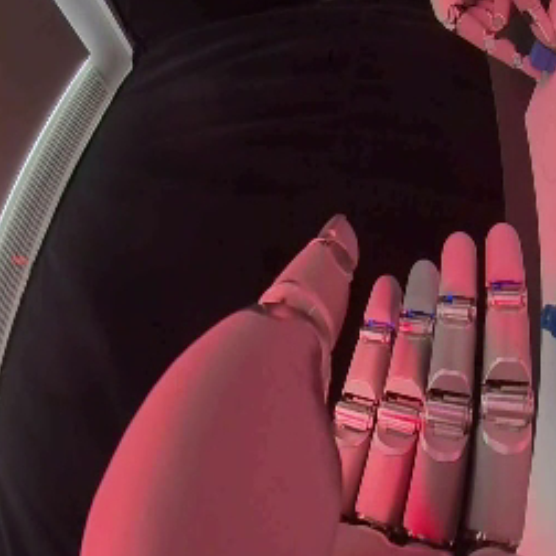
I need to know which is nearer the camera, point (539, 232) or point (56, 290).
Point (539, 232).
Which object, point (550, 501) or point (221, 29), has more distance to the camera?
Point (221, 29).
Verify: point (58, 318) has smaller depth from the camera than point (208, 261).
No.
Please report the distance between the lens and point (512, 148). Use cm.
30.7 cm.
